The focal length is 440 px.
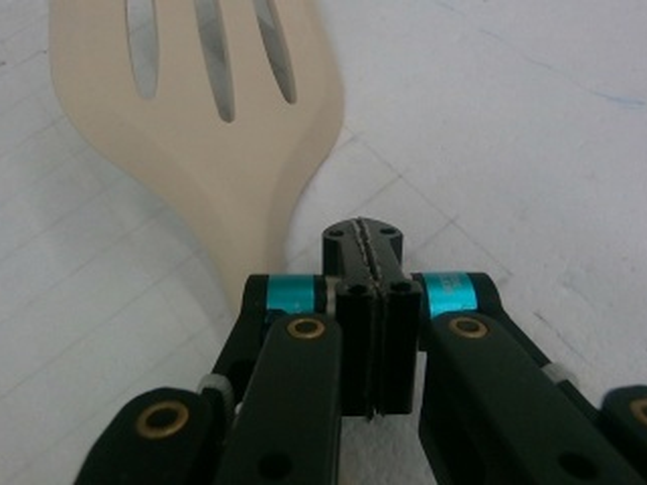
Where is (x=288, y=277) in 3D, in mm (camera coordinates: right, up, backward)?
(-7, -7, -85)

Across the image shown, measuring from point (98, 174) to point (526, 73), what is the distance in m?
0.137

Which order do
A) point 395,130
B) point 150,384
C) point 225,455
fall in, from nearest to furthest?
point 225,455 → point 150,384 → point 395,130

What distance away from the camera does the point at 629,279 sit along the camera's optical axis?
0.345ft

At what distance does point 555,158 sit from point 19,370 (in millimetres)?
154

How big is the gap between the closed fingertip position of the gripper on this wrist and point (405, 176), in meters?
0.032

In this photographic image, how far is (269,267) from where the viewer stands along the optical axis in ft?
0.328

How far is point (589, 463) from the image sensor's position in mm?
47

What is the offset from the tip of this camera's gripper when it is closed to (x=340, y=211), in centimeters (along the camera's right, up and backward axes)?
(-0.1, 1.5, -0.9)

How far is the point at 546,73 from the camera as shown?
0.135 m

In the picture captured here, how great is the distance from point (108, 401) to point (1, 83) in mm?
133

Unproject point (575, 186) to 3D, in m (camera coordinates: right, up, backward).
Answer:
(0.067, 0.015, -0.117)

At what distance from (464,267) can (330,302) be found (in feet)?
0.151

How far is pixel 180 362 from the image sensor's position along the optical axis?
0.109 metres

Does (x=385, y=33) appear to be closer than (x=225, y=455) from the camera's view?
No

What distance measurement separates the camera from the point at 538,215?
115 mm

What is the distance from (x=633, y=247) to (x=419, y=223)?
52mm

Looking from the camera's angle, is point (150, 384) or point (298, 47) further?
point (298, 47)

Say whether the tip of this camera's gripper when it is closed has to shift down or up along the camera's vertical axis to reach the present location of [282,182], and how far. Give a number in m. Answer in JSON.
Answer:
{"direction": "up", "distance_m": 0.022}

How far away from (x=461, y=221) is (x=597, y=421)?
0.216ft

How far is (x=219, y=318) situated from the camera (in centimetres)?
11.3

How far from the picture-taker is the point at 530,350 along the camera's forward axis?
71mm

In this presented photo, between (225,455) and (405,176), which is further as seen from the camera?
(405,176)

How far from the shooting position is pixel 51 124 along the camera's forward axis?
0.150 meters

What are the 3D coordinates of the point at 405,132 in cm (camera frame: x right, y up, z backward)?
(2.4, 3.3, -13.1)

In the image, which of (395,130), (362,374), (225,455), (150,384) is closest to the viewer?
(225,455)

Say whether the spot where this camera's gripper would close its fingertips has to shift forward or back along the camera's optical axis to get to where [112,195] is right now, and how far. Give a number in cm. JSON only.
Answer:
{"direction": "forward", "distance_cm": 2.1}
